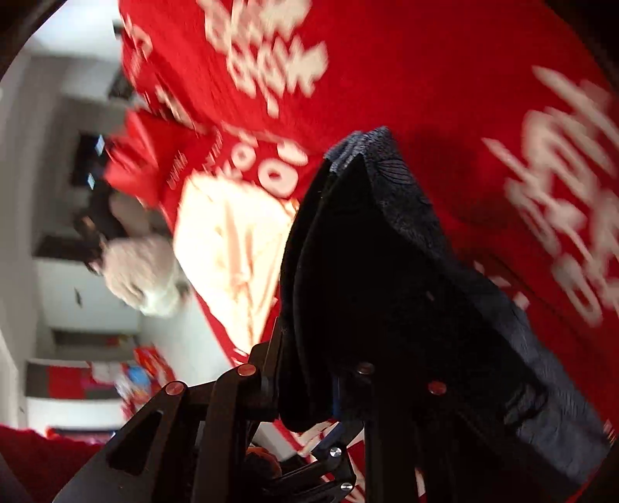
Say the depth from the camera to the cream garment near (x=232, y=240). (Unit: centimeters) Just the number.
49.8
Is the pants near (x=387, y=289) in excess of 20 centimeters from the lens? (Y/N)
N
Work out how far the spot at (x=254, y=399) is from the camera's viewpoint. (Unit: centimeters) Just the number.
6.8
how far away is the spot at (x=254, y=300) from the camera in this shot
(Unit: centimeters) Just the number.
43.2
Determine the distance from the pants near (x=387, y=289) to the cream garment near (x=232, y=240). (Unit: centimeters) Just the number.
42.4
